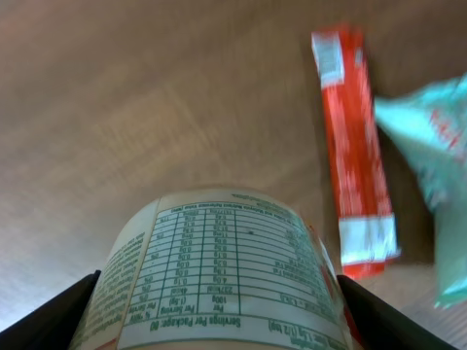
- How wide is the red packet near (x=367, y=225) where the fingers would close on it, in cm? Roughly is fine. Leave out the unit.
= 3
- From where this photo was taken, how far away is the red packet near (x=367, y=225), in cm? Roughly is fine. Leave out the unit.
= 17
- How long is the red packet near (x=367, y=225), as best you can tell, in cm? Roughly is fine. Leave out the unit.
= 16
